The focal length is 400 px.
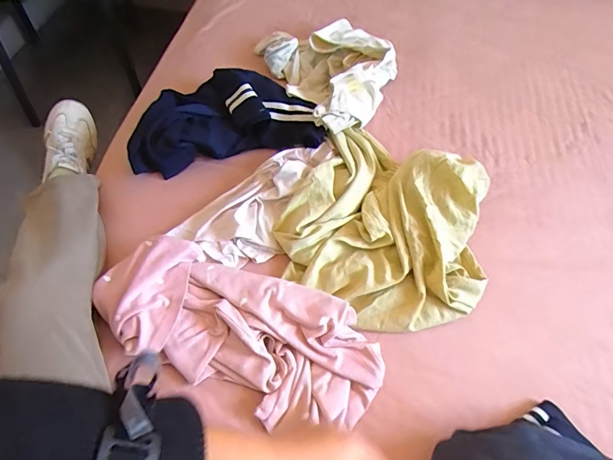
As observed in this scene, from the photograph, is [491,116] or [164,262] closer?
[164,262]

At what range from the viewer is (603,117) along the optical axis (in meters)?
0.854

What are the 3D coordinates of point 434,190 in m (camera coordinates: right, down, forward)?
(0.194, -0.060, 0.631)

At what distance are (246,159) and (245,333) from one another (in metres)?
0.336

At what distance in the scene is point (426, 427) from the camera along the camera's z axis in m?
0.516

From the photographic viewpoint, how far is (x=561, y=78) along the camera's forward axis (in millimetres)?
936

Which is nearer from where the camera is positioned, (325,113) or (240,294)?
(240,294)

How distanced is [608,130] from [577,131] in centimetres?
5.9

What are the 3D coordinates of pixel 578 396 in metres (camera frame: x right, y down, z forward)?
(0.350, 0.216, 0.550)

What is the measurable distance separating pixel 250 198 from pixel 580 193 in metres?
0.579

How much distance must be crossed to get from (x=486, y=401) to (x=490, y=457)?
12.6cm

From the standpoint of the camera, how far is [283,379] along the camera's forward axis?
50.3 cm

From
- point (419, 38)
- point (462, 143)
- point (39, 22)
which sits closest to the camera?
point (462, 143)

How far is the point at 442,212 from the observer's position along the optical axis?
2.071 feet

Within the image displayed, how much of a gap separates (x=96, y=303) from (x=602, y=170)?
879 millimetres

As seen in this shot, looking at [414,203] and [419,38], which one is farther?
[419,38]

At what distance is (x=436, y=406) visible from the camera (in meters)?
0.532

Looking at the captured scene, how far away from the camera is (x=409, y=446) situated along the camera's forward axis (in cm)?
50.2

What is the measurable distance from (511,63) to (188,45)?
29.25 inches

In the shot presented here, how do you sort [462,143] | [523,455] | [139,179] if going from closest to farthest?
[523,455]
[139,179]
[462,143]

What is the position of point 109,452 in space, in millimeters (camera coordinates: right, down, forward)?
(-118, 133, 225)

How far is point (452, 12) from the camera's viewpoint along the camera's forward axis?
42.22 inches

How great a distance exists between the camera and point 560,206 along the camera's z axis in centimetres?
72.2
